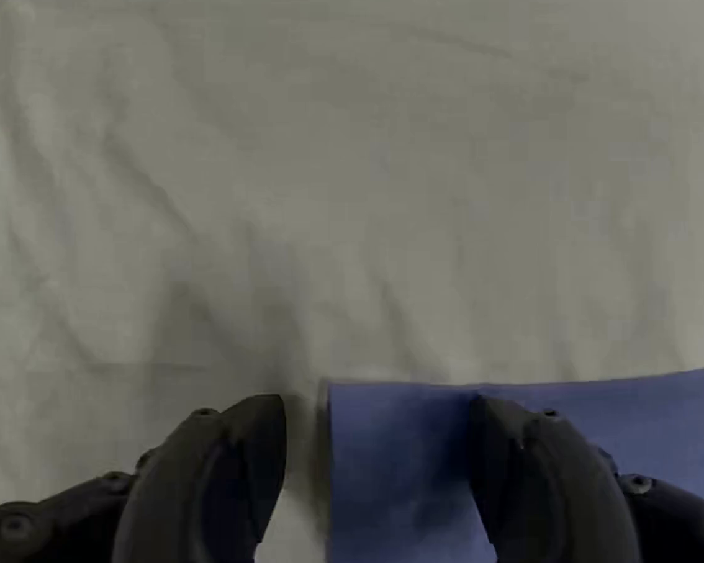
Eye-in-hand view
Check whether the distance from the camera to pixel (318, 382) exceeds 4.4 centimetres.
Yes
I'm trying to figure out how much farther back pixel (257, 5) is than pixel (176, 274). Any idea? Round it.
Around 2 centimetres
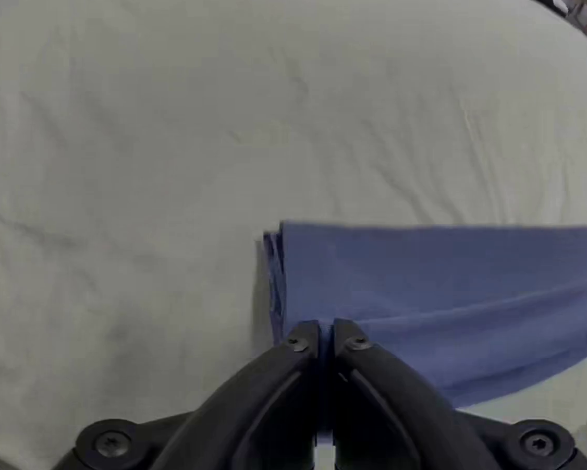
Check whether the distance from the camera to pixel (265, 64) exceeds 10 centimetres.
Yes
I'm trying to figure out how much farther back pixel (498, 15) is than pixel (136, 360). Any idea? Round it.
Around 29 centimetres
